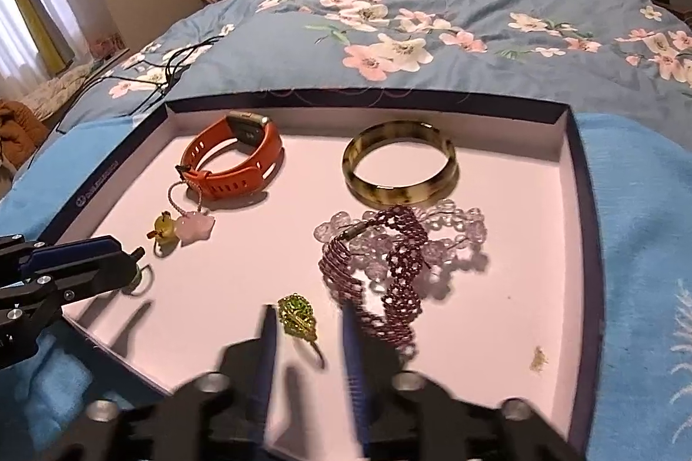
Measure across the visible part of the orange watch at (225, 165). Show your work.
Actual span ~ 6.3 cm
Edge pixels: (197, 193), (271, 120)
Span in the image = sqrt((271 - 197)**2 + (193 - 120)**2) = 104 px
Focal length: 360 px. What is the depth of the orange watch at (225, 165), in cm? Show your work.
Depth = focal length * actual span / span in the image = 360 * 6.3 / 104 = 21.8 cm
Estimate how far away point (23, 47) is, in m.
1.645
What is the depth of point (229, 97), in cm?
24.8
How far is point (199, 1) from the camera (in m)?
2.411
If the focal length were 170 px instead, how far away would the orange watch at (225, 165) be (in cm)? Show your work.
Depth = focal length * actual span / span in the image = 170 * 6.3 / 104 = 10.3 cm
